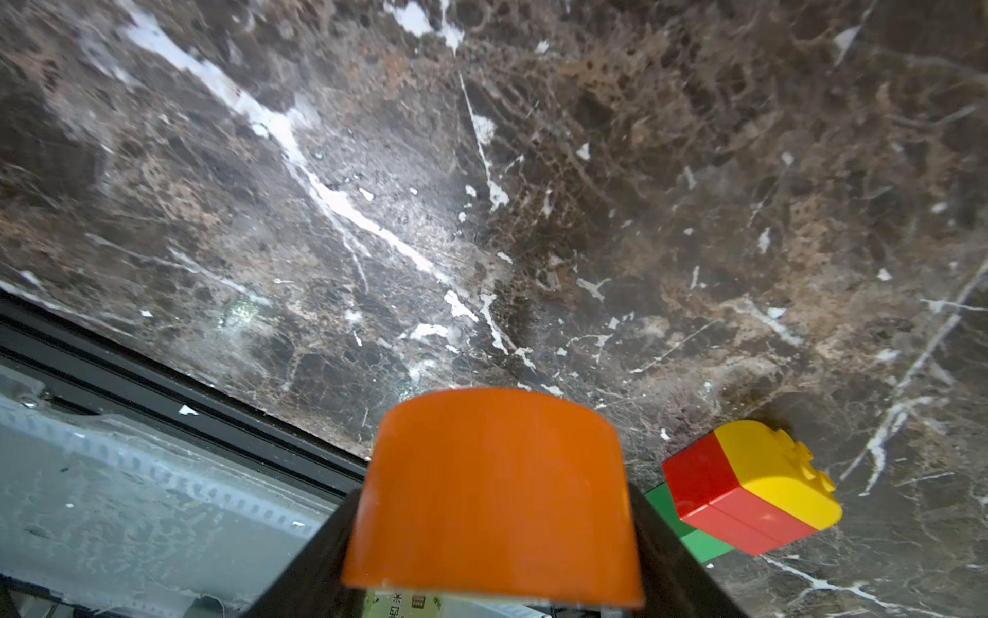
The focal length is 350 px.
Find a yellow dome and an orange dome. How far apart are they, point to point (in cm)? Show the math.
Yellow dome: at (776, 464), depth ≈ 16.9 cm
Orange dome: at (492, 482), depth ≈ 6.3 cm
Difference in the image plane ≈ 14.5 cm
Depth difference = 16.9 - 6.3 = 10.6 cm
Distance = sqrt(difference in the image plane^2 + depth difference^2) = sqrt(14.5^2 + 10.6^2) = 18.0 cm
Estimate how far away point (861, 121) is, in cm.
11.3
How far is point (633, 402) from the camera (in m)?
0.188
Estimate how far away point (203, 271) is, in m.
0.164
